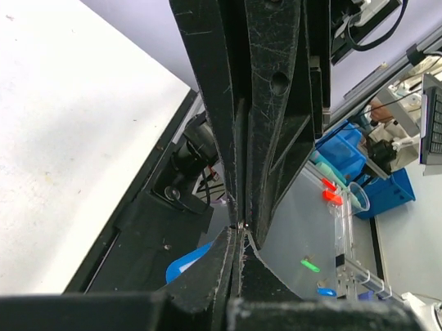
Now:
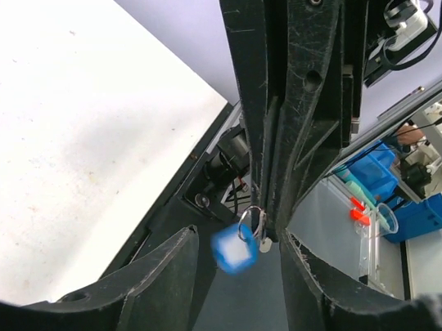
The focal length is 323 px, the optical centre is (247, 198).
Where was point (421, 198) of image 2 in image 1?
[387, 174]
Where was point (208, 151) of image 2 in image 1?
[174, 141]
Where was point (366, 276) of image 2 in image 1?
[342, 255]
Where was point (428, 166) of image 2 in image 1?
[394, 143]
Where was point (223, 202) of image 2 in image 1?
[195, 193]
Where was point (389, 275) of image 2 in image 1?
[362, 252]
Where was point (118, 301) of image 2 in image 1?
on the gripper
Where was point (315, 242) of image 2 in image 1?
[291, 226]
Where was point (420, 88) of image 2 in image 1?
[383, 64]
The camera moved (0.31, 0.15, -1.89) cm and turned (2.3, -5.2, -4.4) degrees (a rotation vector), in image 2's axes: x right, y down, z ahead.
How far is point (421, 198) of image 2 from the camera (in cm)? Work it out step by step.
Match in image 1: (387, 174)
Lens distortion: small
Corrected for the turn = (387, 174) rotated by (-2.3, 5.2, 4.4) degrees = (424, 199)
Parallax in x = 424 - 421 = 3 px, too small to triangulate
Depth ~ 143.4 cm
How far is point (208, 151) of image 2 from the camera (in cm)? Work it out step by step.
Match in image 1: (174, 141)
Lens distortion: small
Corrected for the turn = (174, 141) rotated by (-2.3, 5.2, 4.4) degrees = (209, 151)
Parallax in x = 209 - 208 = 1 px, too small to triangulate
Depth ~ 68.8 cm
